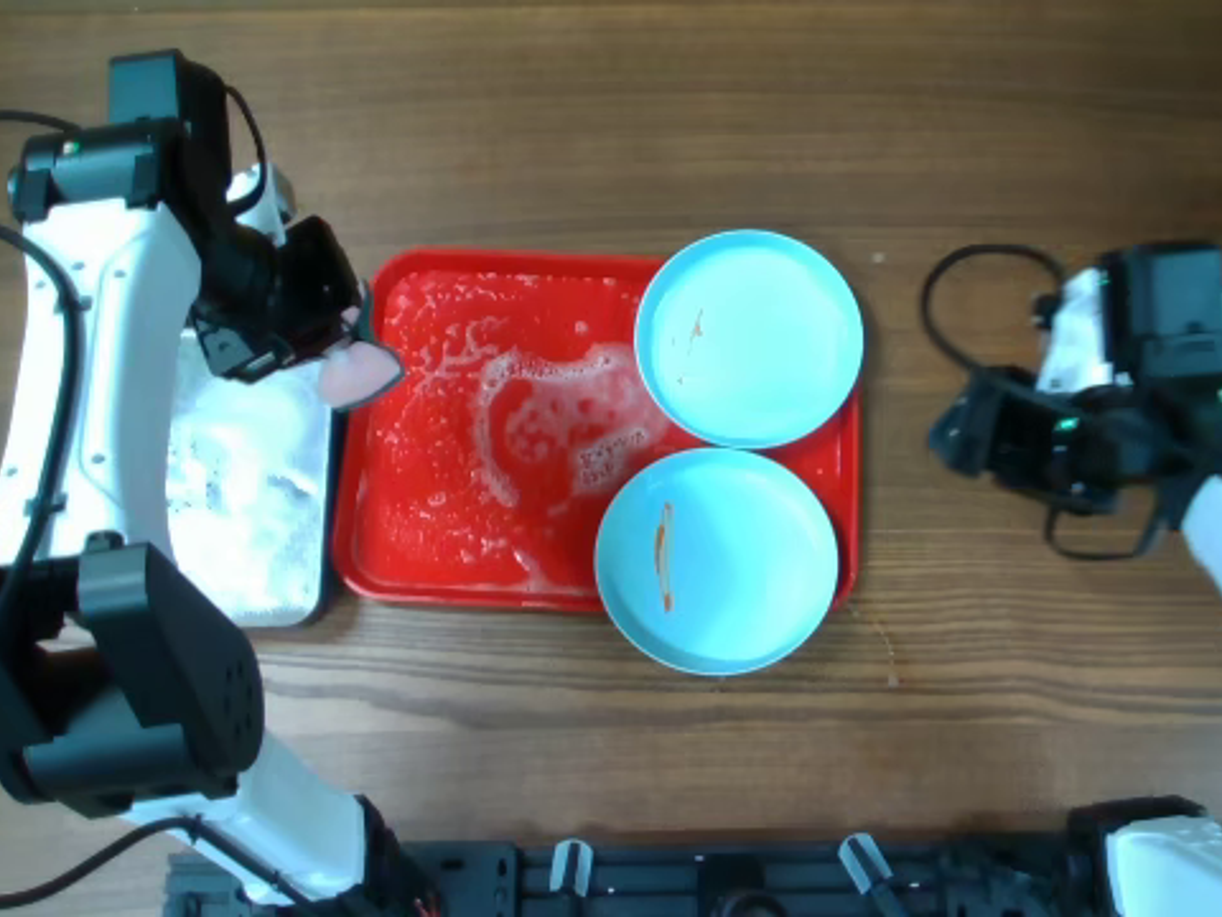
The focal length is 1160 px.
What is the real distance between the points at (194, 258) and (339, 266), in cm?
15.5
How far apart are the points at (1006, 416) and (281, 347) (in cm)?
43.9
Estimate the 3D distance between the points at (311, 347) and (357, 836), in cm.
29.5
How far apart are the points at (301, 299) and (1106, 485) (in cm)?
48.3
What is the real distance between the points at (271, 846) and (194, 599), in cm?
18.7
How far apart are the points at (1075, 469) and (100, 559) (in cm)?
49.4
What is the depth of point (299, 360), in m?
0.73
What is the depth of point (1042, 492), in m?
0.70
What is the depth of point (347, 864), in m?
0.66
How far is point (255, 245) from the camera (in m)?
0.66
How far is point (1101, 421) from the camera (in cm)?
63.2
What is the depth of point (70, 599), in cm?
46.2
